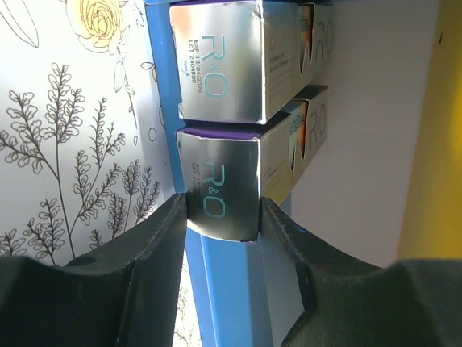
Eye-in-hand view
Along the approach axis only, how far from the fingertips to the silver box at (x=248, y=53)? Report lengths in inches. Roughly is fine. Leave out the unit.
1

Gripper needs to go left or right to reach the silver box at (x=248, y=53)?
right

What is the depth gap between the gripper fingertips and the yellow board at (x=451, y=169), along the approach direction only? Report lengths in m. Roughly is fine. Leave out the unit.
0.02

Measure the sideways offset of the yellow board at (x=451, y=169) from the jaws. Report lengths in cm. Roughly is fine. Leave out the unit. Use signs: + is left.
-12

